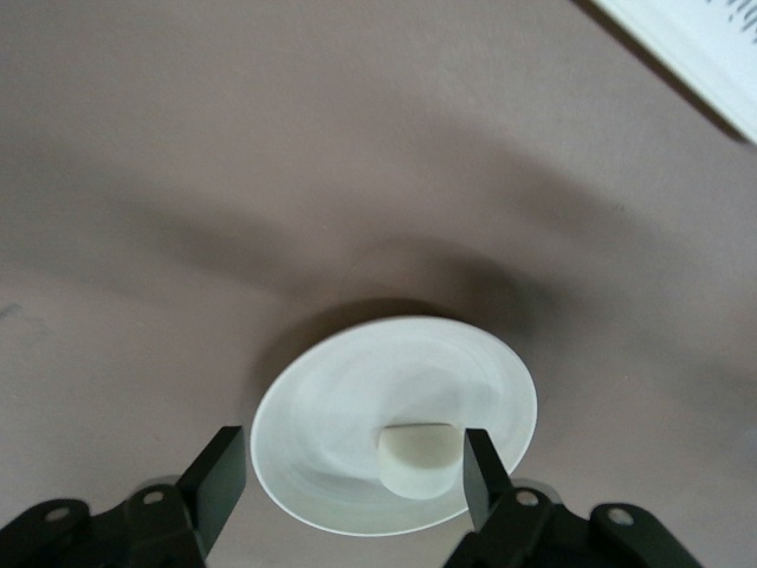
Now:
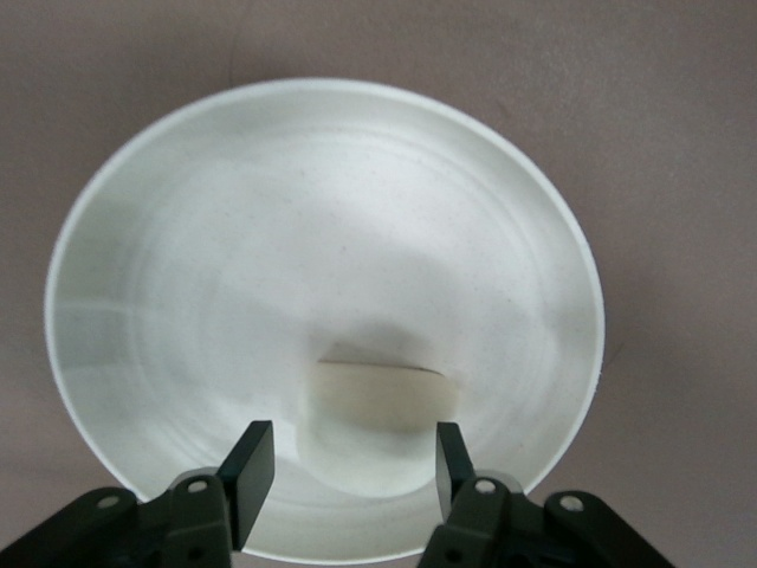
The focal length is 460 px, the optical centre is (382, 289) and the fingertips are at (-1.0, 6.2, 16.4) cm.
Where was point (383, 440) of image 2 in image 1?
[422, 465]
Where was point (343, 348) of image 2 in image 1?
[398, 419]
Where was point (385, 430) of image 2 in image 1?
[422, 459]
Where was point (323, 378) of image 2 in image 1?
[387, 435]
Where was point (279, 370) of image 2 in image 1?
[362, 434]
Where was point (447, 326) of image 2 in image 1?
[454, 402]
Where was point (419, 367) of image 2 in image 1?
[439, 423]
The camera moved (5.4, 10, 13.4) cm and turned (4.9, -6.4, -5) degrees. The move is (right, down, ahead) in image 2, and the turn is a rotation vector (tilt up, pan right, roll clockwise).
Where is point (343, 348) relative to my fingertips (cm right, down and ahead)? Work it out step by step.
In image 1: (398, 419)
Lens distortion: small
Without the rotation = (398, 419) rotated by (-4.9, 6.4, 5) degrees = (437, 467)
Shift in y = 467 - 348 = 119 px
Pixels from centre = 467 - 289 = 178 px
Depth = (focal length * move down - pixels from centre * move ahead) / shift = (460 * 10 - 178 * 13.4) / 119 = (4600 - 2385.2) / 119 = 2214.8 / 119 = 18.6 cm
Right of the camera = (x - centre x) * depth / focal length = (343 - 382) * 18.6 / 460 = -1.6 cm
Down from the camera = (y - centre y) * depth / focal length = (348 - 289) * 18.6 / 460 = 2.4 cm
From the fingertips = (right, down, depth) - fingertips = (-1.6, 2.4, 18.6) - (-1.0, 6.2, 16.4) = (-0.6, -3.8, 2.2) cm
Would the fingertips close on that exact spot? no
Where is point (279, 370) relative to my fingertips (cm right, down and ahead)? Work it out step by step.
In image 1: (362, 434)
Lens distortion: small
Without the rotation = (362, 434) rotated by (-4.9, 6.4, 5) degrees = (399, 478)
Shift in x = 399 - 279 = 120 px
Pixels from centre = 399 - 382 = 17 px
Depth = (focal length * move right - pixels from centre * move ahead) / shift = (460 * 5.4 - 17 * 13.4) / 120 = (2484 - 227.8) / 120 = 2256.2 / 120 = 18.8 cm
Right of the camera = (x - centre x) * depth / focal length = (279 - 382) * 18.8 / 460 = -4.2 cm
Down from the camera = (y - centre y) * depth / focal length = (370 - 289) * 18.8 / 460 = 3.3 cm
From the fingertips = (right, down, depth) - fingertips = (-4.2, 3.3, 18.8) - (-1.0, 6.2, 16.4) = (-3.2, -2.9, 2.4) cm
Would the fingertips close on that exact spot? no
